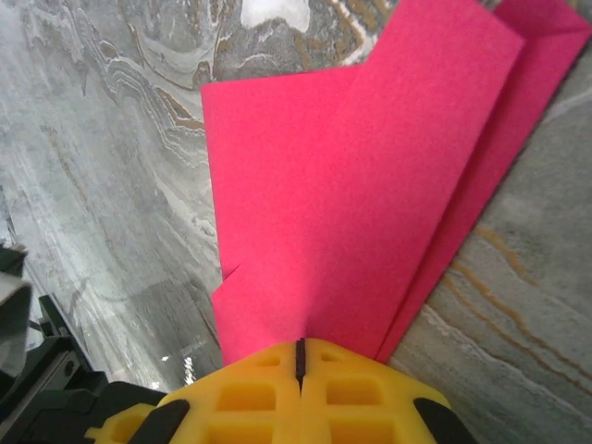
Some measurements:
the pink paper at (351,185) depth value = 0.069 m
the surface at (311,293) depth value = 0.086 m
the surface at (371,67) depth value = 0.061 m
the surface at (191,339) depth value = 0.152 m
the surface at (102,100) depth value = 0.155 m
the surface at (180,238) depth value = 0.134 m
